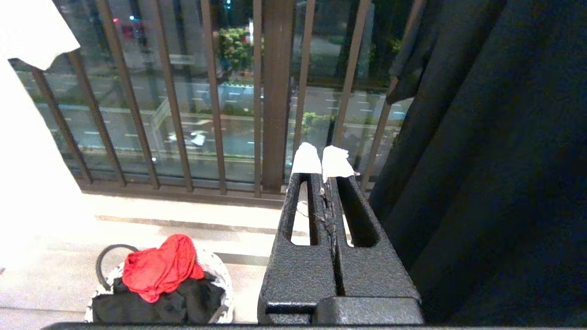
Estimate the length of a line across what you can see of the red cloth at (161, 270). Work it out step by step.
True size: about 14.0 cm
Endpoints: (151, 248), (171, 292)
Size in pixels = sqrt((171 - 151)^2 + (292 - 248)^2) = 48 px
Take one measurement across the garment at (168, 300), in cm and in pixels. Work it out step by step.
True size: about 34.3 cm
Endpoints: (92, 303), (221, 299)
Size in pixels = sqrt((221 - 92)^2 + (303 - 299)^2) = 129 px
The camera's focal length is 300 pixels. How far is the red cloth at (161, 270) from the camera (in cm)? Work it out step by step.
Depth = focal length * true size / size in pixels = 300 * 14.0 / 48 = 87.5 cm
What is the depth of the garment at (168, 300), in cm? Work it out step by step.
Depth = focal length * true size / size in pixels = 300 * 34.3 / 129 = 79.8 cm
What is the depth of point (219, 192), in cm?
116.6
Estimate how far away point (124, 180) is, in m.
1.172
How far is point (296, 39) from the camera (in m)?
0.797
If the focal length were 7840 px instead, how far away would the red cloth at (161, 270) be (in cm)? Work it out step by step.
Depth = focal length * true size / size in pixels = 7840 * 14.0 / 48 = 2286.7 cm
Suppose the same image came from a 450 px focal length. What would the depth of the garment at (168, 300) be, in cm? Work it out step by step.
Depth = focal length * true size / size in pixels = 450 * 34.3 / 129 = 119.7 cm
